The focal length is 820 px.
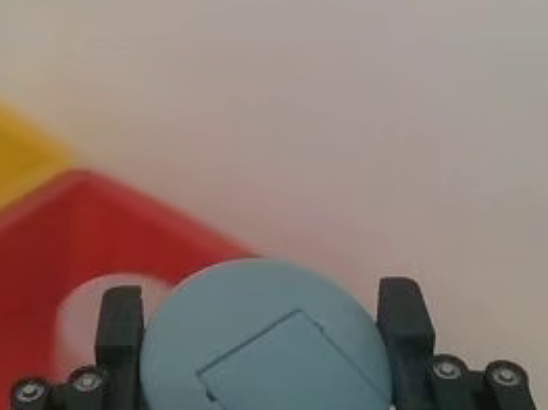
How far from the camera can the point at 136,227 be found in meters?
0.349

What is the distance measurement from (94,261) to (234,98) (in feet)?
0.349

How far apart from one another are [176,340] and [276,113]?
251mm

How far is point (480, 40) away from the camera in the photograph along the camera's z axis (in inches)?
13.20

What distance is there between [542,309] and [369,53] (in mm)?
135

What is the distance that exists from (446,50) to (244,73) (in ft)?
0.339

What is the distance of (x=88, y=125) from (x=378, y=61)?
181mm

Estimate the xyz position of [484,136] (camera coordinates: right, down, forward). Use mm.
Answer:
(89, -30, 352)

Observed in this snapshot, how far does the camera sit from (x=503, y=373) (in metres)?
0.154

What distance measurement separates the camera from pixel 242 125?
412 millimetres

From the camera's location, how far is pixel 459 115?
0.354 meters

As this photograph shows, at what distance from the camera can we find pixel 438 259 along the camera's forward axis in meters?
0.386

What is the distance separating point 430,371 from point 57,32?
350 mm

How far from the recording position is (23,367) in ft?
1.130

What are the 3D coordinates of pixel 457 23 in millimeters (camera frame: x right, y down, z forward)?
(75, -75, 337)

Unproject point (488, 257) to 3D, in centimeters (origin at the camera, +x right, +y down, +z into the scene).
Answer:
(9.5, 2.2, 37.3)

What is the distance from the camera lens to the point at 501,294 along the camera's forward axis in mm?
377

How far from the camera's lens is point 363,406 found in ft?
0.513
